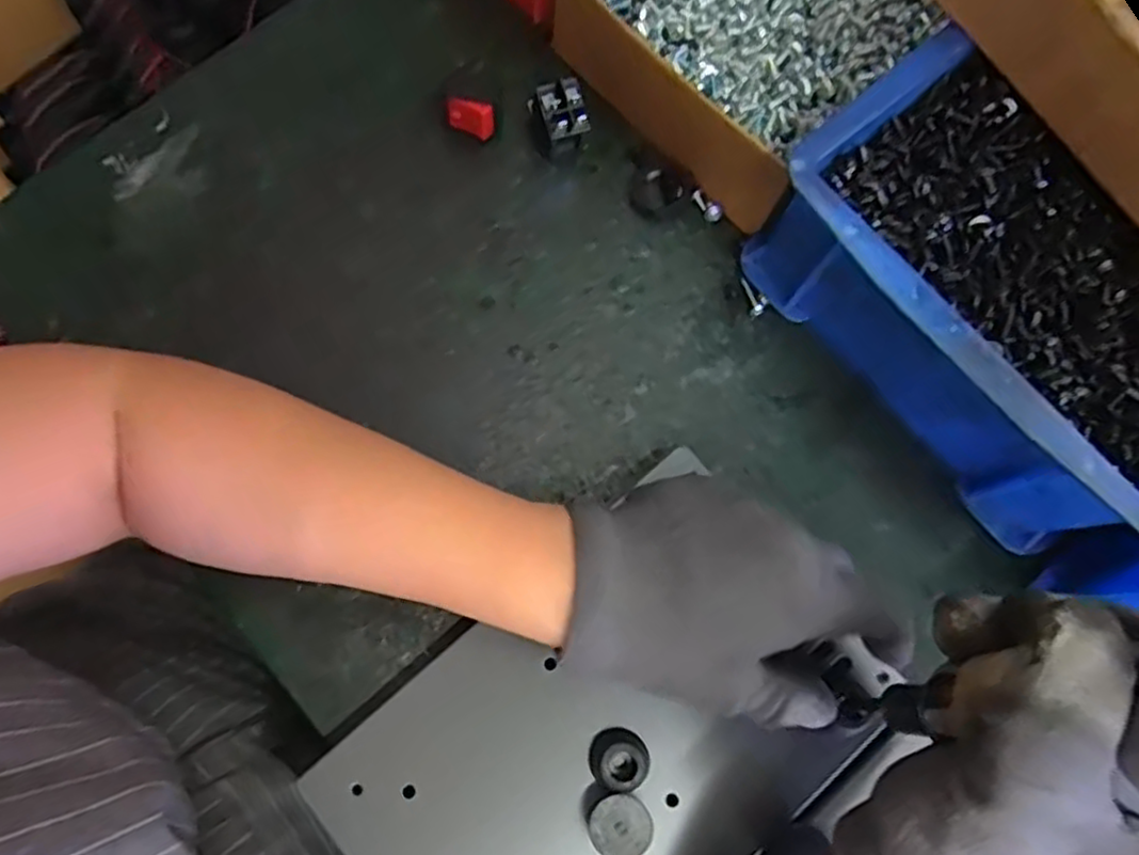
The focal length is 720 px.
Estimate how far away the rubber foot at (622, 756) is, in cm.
30.2
